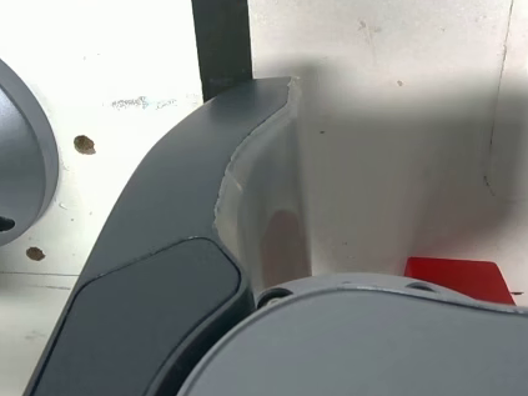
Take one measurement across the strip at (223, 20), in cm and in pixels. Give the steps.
Physical size ≈ 2.0 cm
Edges: (194, 24), (248, 18)
Apparent size = √((248 - 194)² + (24 - 18)²) = 54 px
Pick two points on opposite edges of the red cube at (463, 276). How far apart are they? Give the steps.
Physical size ≈ 4.3 cm
Edges: (406, 265), (507, 285)
Apparent size = √((507 - 406)² + (285 - 265)²) = 103 px
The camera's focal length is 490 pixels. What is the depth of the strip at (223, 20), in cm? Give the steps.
Distance = focal length · physical size / apparent size = 490 · 2.0 / 54 = 18.1 cm
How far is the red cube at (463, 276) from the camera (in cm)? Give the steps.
Distance = focal length · physical size / apparent size = 490 · 4.3 / 103 = 20.5 cm
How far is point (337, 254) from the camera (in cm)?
21.9
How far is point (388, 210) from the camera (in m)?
0.207
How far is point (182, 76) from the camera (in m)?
0.185
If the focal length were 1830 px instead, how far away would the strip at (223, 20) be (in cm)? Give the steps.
Distance = focal length · physical size / apparent size = 1830 · 2.0 / 54 = 67.8 cm
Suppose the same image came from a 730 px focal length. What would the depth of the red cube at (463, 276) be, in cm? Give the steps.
Distance = focal length · physical size / apparent size = 730 · 4.3 / 103 = 30.5 cm
